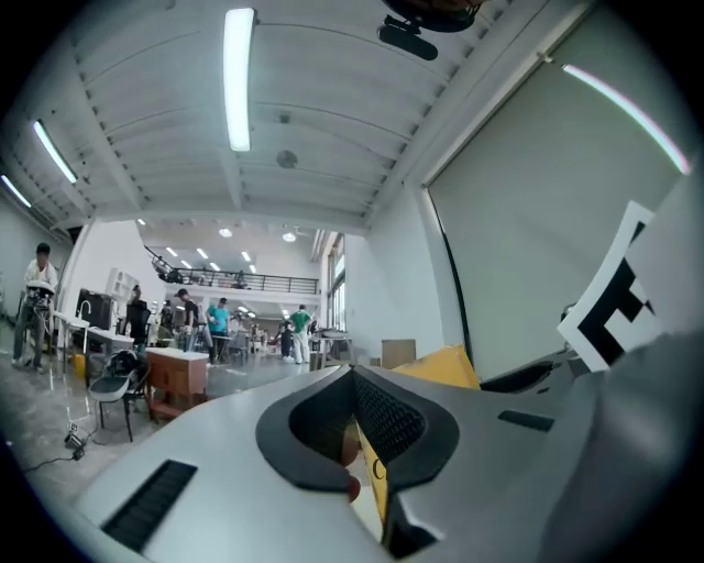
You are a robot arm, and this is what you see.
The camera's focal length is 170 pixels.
Q1. Give me the direct distance from the spot at pixel [372, 229] to the spot at pixel [317, 191].
[a] 10.0 ft
[b] 3.2 ft
[c] 5.6 ft
[d] 1.8 ft
A1. b

Q2. If I drew a straight line from the spot at pixel [350, 211] to the spot at pixel [387, 242], how long would it be?
[a] 3.0 ft
[b] 6.1 ft
A2. a

Q3. So how far away from us is the spot at pixel [303, 267] in this picture?
[a] 63.4 ft
[b] 30.8 ft
[c] 15.0 ft
[d] 130.3 ft
A3. c

